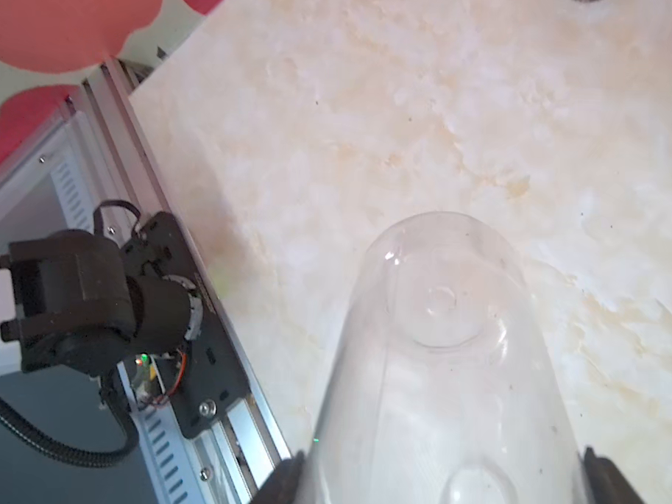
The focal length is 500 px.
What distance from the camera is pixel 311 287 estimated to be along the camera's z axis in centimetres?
44.7

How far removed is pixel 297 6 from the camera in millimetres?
505

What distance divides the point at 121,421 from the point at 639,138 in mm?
493

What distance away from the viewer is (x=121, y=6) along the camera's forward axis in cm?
59.1

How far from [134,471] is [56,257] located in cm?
22.3

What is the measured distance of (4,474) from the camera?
0.59 metres

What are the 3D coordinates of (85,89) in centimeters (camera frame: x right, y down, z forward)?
(-28.3, -18.3, 64.4)

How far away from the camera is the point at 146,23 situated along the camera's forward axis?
619 millimetres

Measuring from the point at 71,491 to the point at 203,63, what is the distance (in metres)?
0.41

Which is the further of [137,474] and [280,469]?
[137,474]

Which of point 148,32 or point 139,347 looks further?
point 148,32

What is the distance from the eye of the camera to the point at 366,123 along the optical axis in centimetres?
44.4

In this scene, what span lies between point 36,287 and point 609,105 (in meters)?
0.42

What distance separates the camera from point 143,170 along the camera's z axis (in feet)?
1.89

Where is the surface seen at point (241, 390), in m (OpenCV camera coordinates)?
(-0.074, 0.108, 0.460)

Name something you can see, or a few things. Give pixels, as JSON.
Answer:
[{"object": "empty jar", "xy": [441, 332]}]

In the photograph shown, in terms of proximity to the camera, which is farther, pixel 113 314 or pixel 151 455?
pixel 151 455

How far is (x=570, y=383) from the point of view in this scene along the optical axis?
0.33 m
